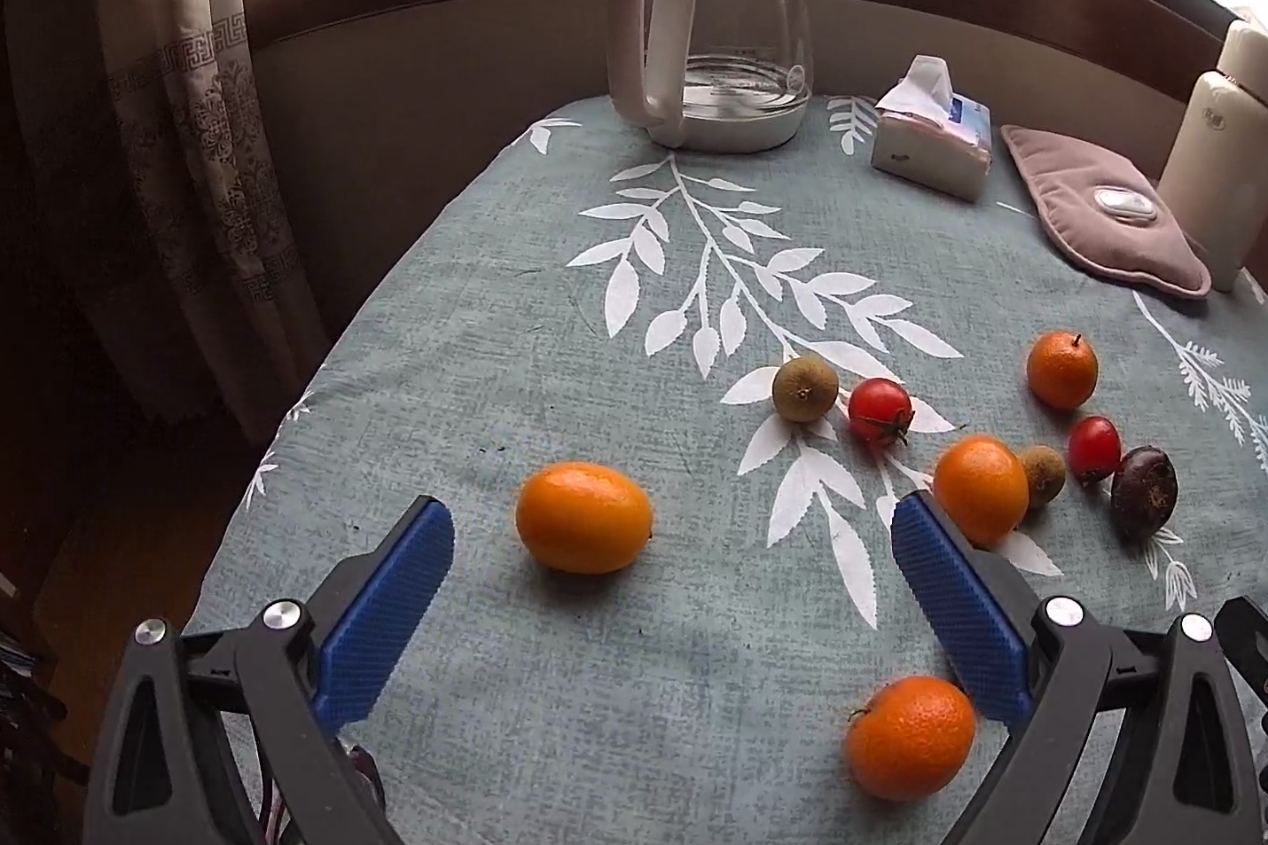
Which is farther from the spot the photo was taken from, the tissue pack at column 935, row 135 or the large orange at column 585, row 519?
The tissue pack
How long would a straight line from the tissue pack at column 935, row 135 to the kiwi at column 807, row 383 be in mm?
261 millimeters
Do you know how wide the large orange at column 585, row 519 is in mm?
43 millimeters
